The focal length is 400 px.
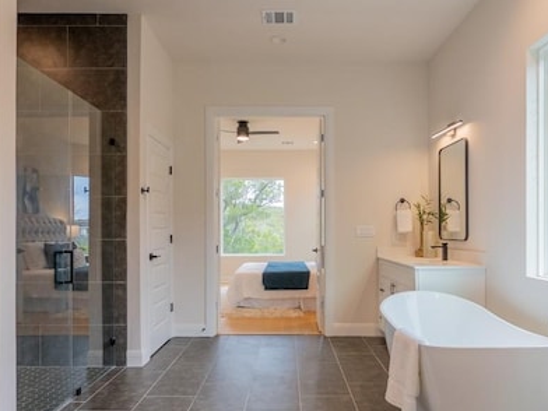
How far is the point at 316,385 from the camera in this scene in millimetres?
2831

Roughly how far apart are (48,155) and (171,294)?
76.6 inches

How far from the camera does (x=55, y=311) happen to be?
8.55ft

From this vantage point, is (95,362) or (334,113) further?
(334,113)

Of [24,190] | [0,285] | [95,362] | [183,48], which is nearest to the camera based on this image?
[0,285]

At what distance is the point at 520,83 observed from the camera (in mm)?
2602

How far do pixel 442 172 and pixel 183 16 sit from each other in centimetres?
272

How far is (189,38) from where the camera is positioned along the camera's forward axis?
3.86 metres

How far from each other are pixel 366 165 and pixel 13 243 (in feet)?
10.9

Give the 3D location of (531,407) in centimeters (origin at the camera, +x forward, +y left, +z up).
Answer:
(160, -108, -84)

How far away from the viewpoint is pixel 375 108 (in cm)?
438

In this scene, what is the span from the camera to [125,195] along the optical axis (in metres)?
3.36

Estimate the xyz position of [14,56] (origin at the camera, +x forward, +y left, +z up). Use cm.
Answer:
(209, 128, 73)

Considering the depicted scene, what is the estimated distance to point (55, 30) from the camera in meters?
3.50

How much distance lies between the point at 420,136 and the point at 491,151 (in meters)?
1.43

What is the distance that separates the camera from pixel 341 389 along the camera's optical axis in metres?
2.75

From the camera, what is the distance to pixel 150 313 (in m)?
3.50

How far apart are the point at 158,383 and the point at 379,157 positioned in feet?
10.0

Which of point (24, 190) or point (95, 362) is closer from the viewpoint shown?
point (24, 190)

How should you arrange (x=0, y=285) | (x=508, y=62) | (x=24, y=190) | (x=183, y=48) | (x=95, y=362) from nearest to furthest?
(x=0, y=285) < (x=24, y=190) < (x=508, y=62) < (x=95, y=362) < (x=183, y=48)

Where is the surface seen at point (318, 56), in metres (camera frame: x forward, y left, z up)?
(4.20, -0.46, 1.50)

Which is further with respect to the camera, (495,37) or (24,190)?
(495,37)

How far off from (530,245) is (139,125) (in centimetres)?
301
